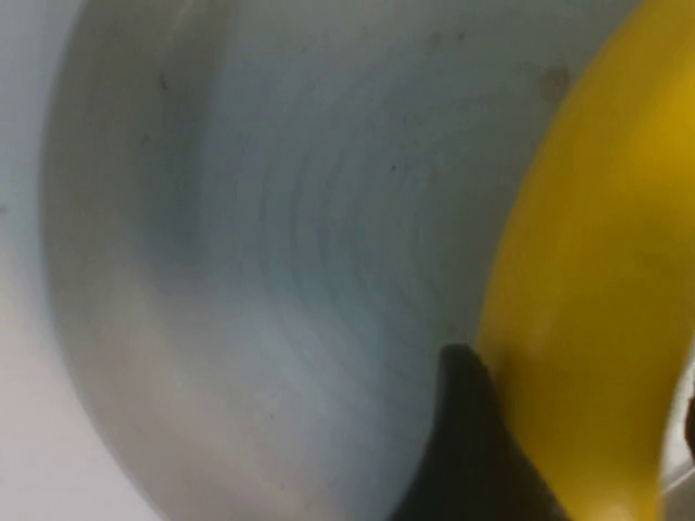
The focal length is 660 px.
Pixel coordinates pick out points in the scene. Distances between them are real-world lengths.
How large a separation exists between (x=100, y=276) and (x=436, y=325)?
0.281 feet

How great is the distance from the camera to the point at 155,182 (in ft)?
0.515

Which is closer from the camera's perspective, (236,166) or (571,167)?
(571,167)

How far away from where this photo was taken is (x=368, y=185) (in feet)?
0.533

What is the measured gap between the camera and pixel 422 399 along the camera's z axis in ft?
0.563

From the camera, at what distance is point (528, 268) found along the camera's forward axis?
0.374 feet

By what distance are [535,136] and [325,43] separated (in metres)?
0.055

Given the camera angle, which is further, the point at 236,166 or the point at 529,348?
the point at 236,166

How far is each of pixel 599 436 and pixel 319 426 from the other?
77mm

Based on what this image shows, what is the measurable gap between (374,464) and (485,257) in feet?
0.203

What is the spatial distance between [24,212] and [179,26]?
60 mm

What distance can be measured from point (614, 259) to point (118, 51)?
12.0 centimetres

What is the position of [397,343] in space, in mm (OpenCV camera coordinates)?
(14, 18, 169)

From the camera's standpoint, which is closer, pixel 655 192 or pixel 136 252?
pixel 655 192

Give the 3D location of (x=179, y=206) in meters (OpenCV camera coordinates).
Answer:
(-0.040, -0.017, 0.160)

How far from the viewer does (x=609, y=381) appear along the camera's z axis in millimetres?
115

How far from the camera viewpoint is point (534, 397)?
114 mm

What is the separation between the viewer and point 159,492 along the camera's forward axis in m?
0.178

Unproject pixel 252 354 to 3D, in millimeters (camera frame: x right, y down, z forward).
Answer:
(-24, 21, 170)

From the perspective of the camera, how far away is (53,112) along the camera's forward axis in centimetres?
16.0

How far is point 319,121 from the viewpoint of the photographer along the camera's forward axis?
16.0 centimetres
